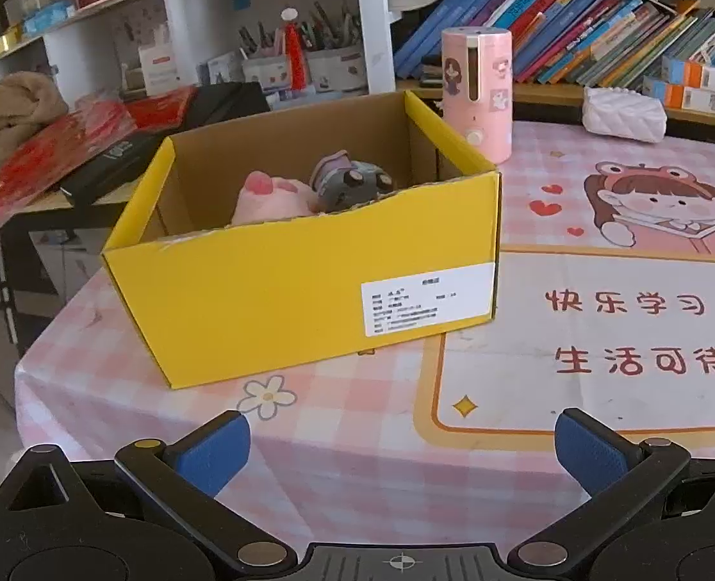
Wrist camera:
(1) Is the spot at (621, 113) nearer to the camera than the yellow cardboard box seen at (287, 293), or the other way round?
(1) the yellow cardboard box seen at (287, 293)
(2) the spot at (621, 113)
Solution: (1) the yellow cardboard box seen at (287, 293)
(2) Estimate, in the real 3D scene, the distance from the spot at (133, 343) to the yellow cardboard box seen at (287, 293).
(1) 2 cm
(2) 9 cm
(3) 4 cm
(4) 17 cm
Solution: (4) 17 cm
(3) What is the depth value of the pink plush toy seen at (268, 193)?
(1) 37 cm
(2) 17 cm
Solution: (1) 37 cm
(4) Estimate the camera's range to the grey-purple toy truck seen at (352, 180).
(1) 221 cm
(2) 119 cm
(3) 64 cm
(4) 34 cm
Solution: (4) 34 cm
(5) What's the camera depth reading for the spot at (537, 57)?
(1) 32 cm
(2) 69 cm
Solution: (2) 69 cm
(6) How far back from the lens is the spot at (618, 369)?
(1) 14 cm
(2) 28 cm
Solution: (2) 28 cm
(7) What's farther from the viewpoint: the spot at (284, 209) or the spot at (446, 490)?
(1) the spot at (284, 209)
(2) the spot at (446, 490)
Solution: (1) the spot at (284, 209)
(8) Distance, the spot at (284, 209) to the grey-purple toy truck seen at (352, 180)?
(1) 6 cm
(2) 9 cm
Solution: (1) 6 cm
